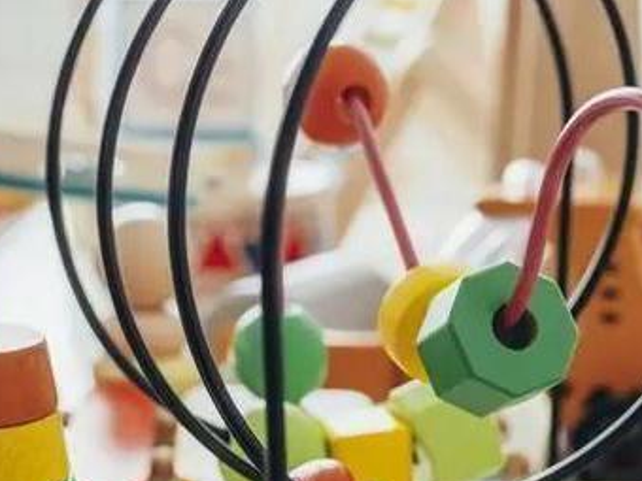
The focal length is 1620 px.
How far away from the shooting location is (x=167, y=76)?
104 centimetres

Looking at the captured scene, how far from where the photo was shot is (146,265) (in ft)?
2.12

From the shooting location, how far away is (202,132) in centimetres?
103

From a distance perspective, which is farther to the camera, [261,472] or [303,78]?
[261,472]

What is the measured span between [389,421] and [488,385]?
14cm

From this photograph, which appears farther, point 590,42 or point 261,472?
point 590,42

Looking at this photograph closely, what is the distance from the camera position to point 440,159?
1086 millimetres

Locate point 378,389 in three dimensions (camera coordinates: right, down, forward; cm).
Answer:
(2, 5, 60)

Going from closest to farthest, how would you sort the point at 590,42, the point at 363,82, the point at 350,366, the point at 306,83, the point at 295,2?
the point at 306,83 → the point at 363,82 → the point at 350,366 → the point at 590,42 → the point at 295,2

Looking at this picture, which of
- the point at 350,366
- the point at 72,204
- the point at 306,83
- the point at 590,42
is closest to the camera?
the point at 306,83

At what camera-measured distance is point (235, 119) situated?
1044mm

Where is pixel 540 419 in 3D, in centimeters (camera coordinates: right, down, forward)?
(10, 8, 74)

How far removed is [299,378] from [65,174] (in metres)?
0.42

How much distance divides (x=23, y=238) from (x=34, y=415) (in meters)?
0.73

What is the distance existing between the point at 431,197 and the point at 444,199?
0.02 metres

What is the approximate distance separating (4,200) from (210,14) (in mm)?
172

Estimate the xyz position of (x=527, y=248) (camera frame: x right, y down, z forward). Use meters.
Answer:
(0.04, 0.00, 0.30)

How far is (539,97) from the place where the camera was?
2.56 feet

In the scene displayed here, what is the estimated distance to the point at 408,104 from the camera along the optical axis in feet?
3.43

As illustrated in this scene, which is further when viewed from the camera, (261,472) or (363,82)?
(363,82)

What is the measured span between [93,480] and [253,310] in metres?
0.08

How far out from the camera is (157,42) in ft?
3.38

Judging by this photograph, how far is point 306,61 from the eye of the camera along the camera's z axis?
0.84ft
